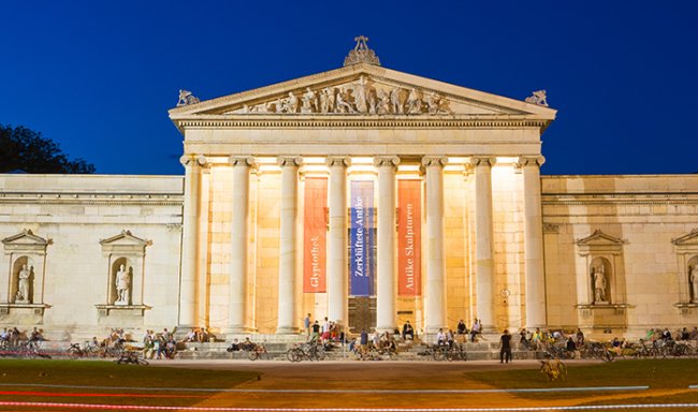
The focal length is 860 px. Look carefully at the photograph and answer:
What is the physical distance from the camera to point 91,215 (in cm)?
5718

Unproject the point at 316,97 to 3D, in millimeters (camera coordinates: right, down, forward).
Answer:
(-2032, -6767, 53550)

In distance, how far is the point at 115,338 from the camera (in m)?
53.1

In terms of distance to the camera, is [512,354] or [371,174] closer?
[512,354]

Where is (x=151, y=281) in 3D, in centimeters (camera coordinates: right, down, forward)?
(-1284, 493, 5641)

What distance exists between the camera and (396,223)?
52323 mm

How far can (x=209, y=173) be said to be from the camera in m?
54.5

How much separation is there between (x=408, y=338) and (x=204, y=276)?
1277 centimetres

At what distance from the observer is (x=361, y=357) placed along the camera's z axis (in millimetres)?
45351

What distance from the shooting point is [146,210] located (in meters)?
57.1

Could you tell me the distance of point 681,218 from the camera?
57429 millimetres

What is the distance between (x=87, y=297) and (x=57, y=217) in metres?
5.79

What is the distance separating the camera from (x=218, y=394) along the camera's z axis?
24.8 metres

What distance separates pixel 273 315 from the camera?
5488 centimetres

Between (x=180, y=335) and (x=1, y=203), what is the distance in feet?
56.7

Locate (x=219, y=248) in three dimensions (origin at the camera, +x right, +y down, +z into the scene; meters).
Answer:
(-8.10, 2.65, 54.12)

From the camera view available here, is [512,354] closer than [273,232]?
Yes

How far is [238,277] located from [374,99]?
45.0 ft

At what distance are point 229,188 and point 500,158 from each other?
17.3m

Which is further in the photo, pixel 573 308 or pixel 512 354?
pixel 573 308

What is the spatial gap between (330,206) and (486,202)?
9504mm
